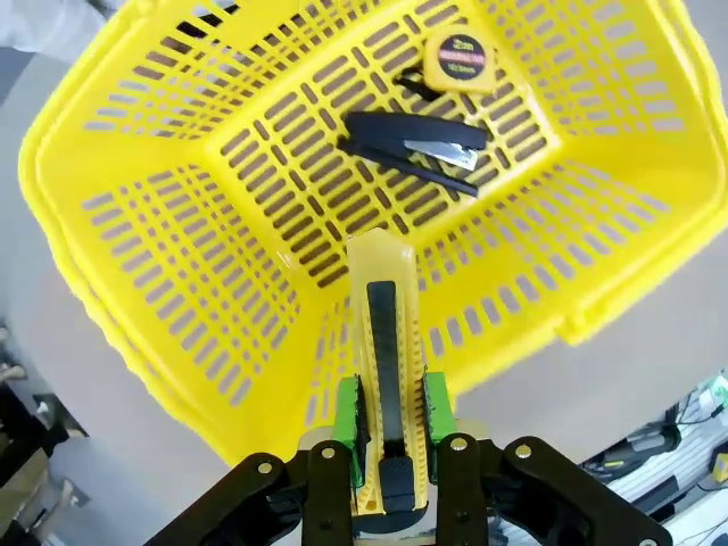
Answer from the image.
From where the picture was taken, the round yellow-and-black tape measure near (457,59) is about 11.4 in away.
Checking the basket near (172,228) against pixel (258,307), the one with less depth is the basket near (172,228).
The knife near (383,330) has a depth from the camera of 5.1 in.
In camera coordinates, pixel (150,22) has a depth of 6.2 in.
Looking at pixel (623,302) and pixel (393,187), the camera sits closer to pixel (623,302).
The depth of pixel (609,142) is 10.0 in.
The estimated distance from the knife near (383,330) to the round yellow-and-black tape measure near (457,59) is 10.2 in.
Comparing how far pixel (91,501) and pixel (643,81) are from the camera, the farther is pixel (91,501).
